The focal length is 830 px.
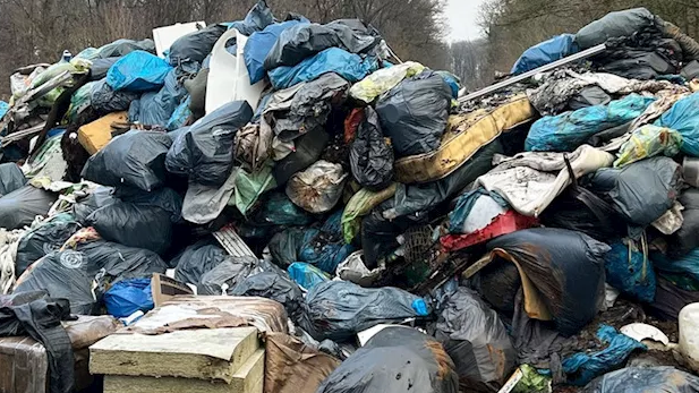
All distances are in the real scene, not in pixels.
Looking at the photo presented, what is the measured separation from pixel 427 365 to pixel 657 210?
1585mm

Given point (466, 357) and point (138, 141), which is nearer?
point (466, 357)

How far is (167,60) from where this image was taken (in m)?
7.82

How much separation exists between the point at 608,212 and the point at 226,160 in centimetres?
233

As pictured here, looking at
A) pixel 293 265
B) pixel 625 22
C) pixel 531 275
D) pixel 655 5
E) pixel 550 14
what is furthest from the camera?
pixel 550 14

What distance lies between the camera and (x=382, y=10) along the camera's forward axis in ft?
192

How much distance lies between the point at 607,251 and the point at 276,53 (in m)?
2.84

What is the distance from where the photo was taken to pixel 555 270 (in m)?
4.13

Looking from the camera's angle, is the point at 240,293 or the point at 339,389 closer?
the point at 339,389

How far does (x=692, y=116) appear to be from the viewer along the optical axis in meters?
4.80

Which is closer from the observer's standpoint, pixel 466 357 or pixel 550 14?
pixel 466 357

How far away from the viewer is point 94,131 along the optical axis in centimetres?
689

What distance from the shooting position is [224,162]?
5278 mm

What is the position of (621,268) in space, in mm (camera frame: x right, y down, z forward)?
(1433, 378, 4479)

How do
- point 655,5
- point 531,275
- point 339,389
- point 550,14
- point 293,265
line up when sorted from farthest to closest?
point 550,14, point 655,5, point 293,265, point 531,275, point 339,389

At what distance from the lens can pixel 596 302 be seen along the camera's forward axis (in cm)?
424

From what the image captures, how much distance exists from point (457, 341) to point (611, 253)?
1036mm

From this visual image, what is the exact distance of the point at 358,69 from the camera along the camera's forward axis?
5778 mm

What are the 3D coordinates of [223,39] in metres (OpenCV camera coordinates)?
(-1.06, -1.32, 6.85)

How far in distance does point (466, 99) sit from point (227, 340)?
3002 millimetres

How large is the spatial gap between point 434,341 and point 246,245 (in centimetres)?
188

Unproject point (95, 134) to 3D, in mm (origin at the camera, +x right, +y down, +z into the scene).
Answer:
(-2134, -525, 6864)

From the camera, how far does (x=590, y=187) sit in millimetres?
4576
